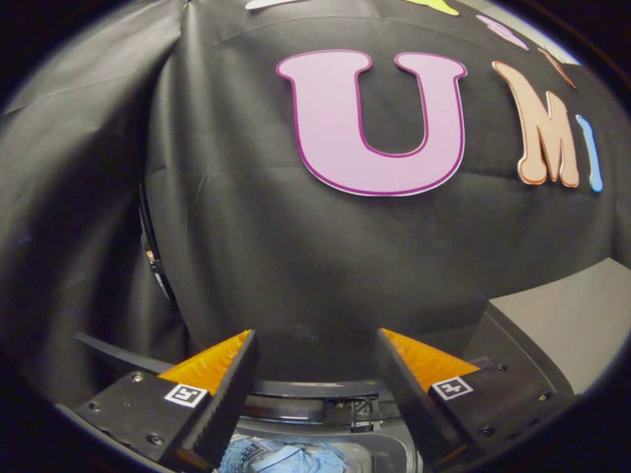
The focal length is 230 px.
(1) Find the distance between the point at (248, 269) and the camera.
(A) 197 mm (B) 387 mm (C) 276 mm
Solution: B
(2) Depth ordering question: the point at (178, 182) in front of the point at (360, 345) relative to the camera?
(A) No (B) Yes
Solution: B
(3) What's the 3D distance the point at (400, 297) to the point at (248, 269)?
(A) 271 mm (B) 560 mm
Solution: A
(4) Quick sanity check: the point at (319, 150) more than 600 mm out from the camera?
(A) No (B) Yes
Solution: A
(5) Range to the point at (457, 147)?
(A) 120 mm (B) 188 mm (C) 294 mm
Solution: C
